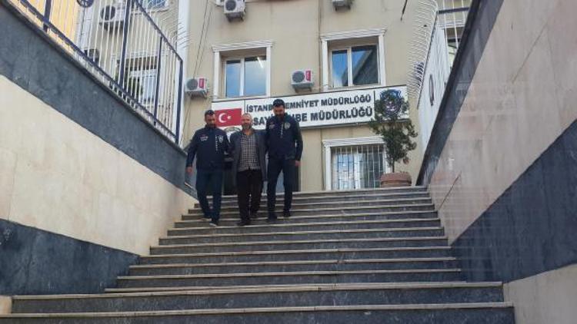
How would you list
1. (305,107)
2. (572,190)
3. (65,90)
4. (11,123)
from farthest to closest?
(305,107) → (65,90) → (11,123) → (572,190)

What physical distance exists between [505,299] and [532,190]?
105 cm

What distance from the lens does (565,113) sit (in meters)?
2.69

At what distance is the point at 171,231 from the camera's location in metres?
7.77

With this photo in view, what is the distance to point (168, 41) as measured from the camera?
28.6 feet

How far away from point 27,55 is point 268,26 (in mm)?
10250

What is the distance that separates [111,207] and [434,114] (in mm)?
4438

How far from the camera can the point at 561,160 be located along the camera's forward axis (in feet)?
9.14

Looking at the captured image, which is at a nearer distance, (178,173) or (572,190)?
(572,190)

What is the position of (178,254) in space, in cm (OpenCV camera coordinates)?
(-135, 114, 687)

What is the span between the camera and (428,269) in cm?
559

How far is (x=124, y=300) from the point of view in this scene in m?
4.61

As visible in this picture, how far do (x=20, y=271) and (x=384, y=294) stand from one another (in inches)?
119

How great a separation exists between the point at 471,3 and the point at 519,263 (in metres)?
2.25

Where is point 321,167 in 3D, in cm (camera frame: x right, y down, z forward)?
(80, 14, 1336)

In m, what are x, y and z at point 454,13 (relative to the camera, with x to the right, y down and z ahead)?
(1.96, -1.76, 6.60)

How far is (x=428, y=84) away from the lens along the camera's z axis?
28.3ft

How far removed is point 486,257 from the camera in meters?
4.39

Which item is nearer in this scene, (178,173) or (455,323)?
(455,323)

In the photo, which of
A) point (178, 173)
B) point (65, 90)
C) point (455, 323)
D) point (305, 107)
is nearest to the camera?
point (455, 323)

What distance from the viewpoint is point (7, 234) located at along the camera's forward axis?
14.9 ft

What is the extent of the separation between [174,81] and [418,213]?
170 inches

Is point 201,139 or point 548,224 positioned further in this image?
point 201,139
